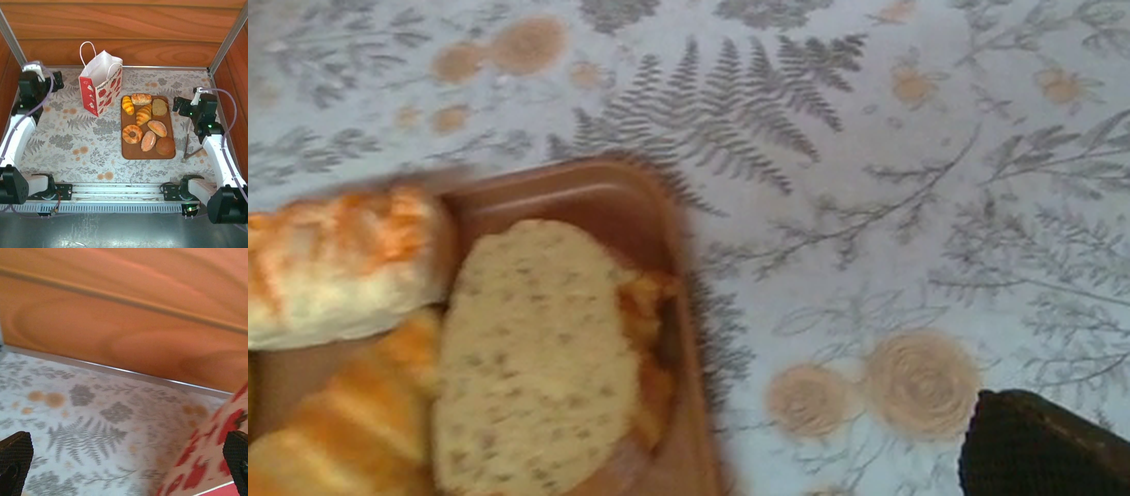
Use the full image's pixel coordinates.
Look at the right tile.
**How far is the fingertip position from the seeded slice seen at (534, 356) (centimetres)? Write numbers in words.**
Twenty-one centimetres

